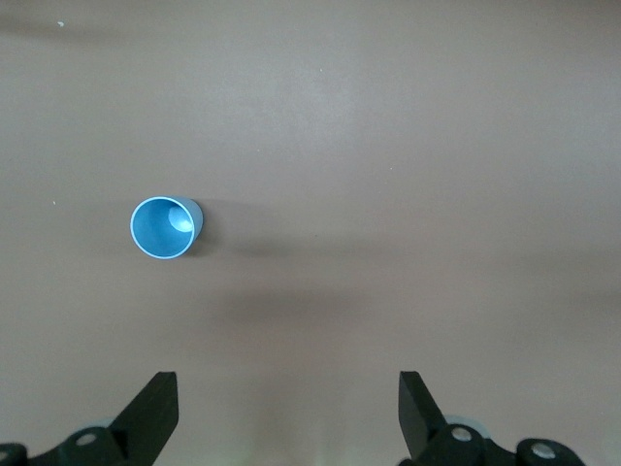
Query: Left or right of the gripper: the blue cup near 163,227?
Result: Left!
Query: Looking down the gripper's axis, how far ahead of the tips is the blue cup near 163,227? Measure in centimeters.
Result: About 37.9 cm along the axis.
